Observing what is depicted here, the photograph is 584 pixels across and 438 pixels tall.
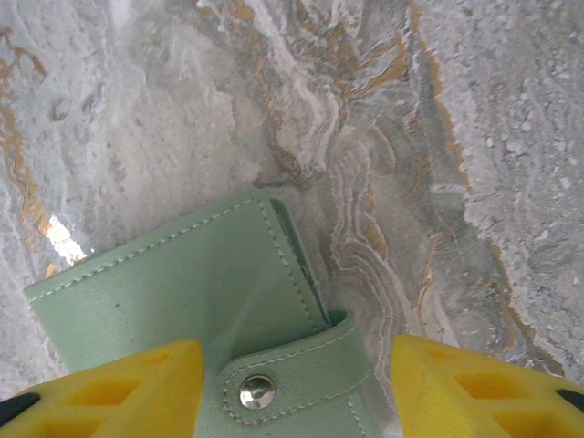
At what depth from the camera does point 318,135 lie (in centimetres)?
11.3

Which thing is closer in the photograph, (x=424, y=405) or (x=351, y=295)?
(x=424, y=405)

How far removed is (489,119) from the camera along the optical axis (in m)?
0.116

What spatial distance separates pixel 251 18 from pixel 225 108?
0.028m

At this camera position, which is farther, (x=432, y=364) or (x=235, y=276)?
(x=235, y=276)

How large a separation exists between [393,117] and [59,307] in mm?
116

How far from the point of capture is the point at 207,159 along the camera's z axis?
112 millimetres

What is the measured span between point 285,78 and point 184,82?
0.100 ft

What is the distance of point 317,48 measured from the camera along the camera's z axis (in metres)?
0.109

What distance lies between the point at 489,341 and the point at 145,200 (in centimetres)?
12.9

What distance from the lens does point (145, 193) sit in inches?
4.40

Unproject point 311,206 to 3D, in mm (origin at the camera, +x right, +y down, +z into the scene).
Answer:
(6, -4, 116)

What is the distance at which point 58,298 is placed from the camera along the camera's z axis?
0.101 m

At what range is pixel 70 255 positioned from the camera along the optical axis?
0.113m

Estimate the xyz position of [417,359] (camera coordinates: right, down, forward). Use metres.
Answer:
(0.027, 0.030, 0.076)

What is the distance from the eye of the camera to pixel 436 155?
4.60 inches

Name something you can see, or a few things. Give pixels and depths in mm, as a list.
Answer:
- metal snap [256,392]: 100 mm

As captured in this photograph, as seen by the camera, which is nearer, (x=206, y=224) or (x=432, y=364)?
(x=432, y=364)
